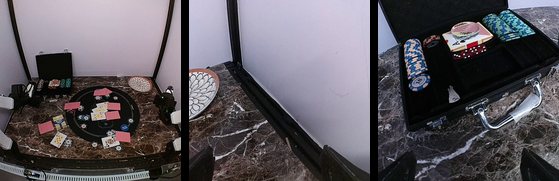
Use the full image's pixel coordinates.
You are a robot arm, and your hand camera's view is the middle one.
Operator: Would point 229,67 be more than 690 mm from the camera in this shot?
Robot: No.
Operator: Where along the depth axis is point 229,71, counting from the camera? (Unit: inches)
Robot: About 16.0 in.
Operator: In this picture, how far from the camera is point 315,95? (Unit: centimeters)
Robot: About 22.9 cm from the camera.
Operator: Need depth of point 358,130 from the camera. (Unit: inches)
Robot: Looks like 6.8 in.
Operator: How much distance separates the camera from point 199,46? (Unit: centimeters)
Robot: Around 36.6 cm.
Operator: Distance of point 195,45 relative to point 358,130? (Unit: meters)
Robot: Estimated: 0.498 m.
